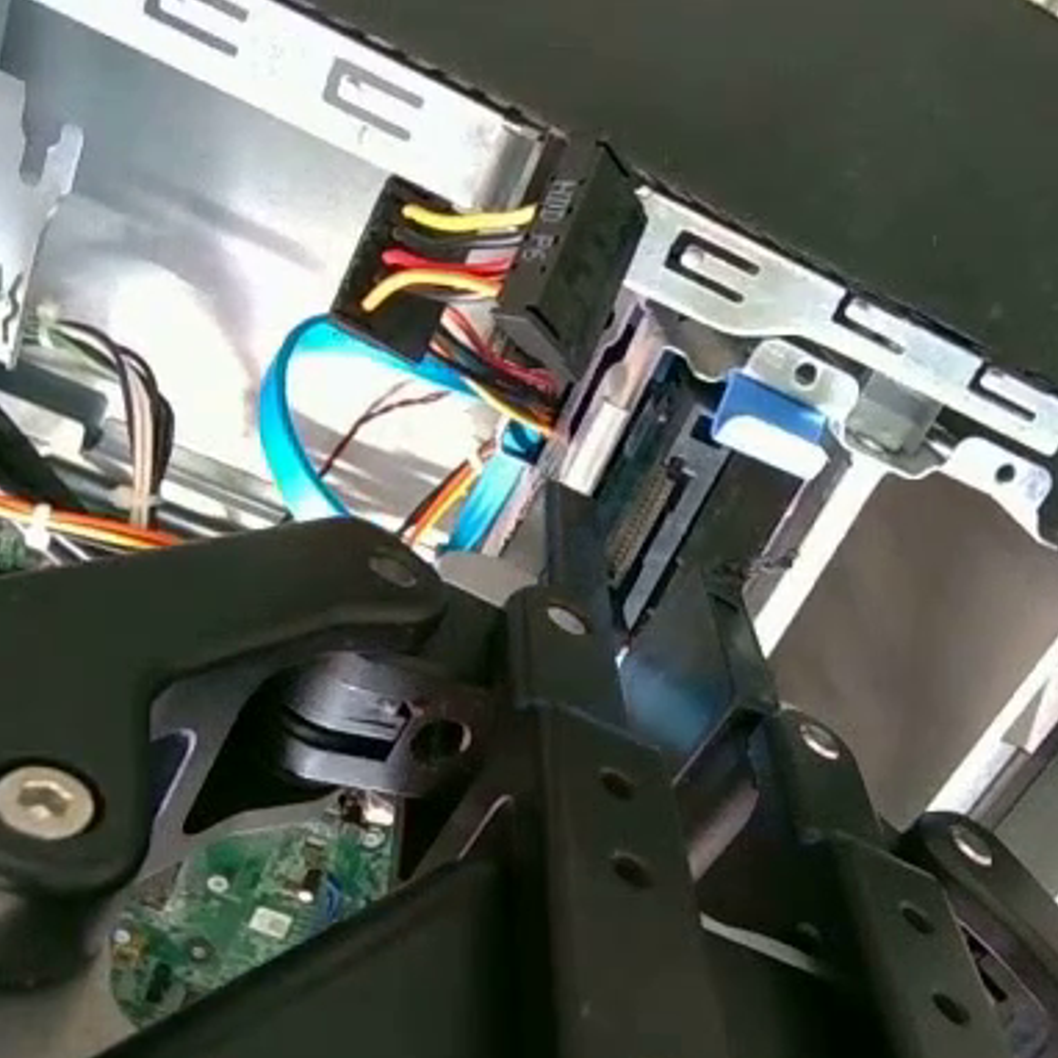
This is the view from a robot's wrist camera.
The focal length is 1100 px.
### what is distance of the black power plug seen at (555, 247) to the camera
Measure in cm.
12.5cm.

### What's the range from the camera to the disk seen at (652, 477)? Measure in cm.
17.7cm.

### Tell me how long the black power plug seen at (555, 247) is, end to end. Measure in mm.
25mm.

